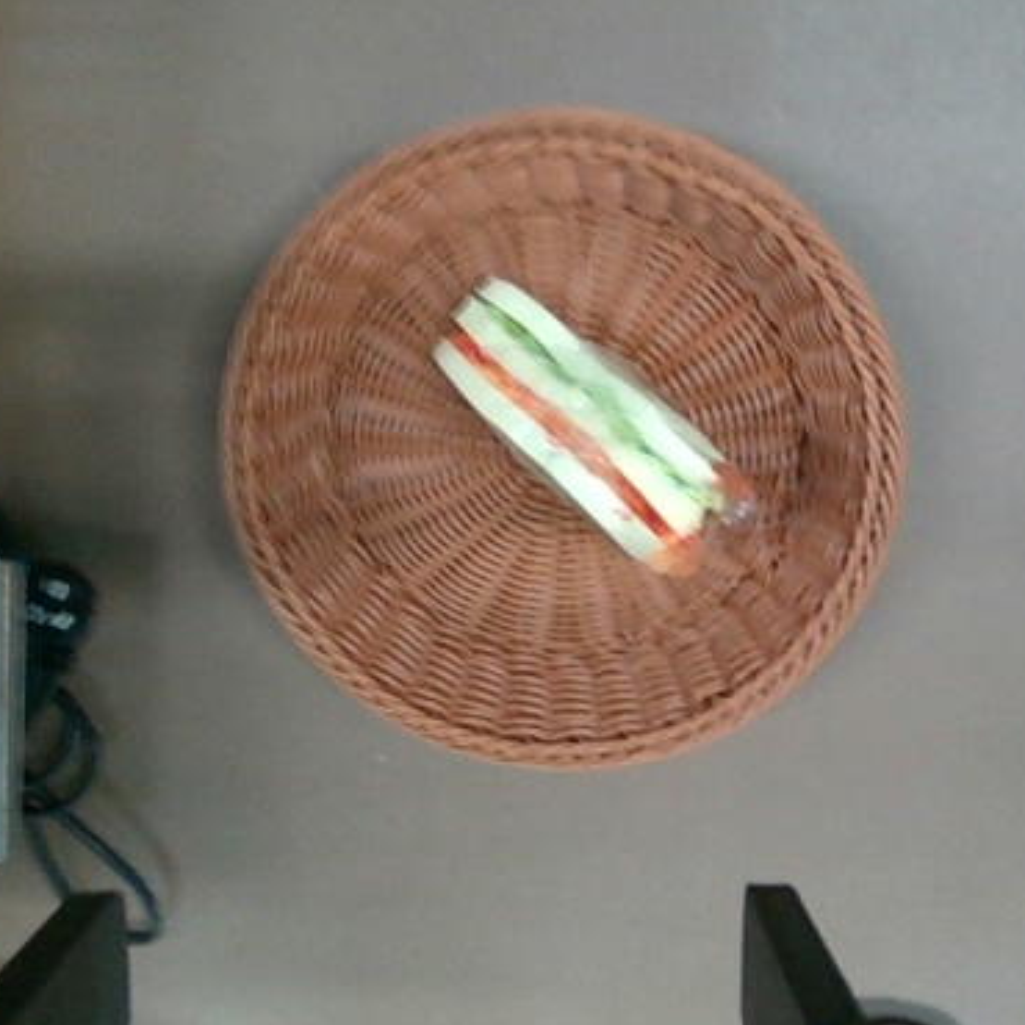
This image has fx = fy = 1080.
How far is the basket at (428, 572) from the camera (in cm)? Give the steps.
Physical span ≈ 29.2 cm
Opposite edges: (314, 219), (818, 660)
Span in the image = √((818 - 314)² + (660 - 219)²) = 670 px
Depth = focal length · physical span / span in the image = 1080 · 29.2 / 670 = 47.1 cm
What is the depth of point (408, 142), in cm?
43.9
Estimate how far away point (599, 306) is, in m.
0.479
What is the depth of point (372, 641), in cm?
50.3
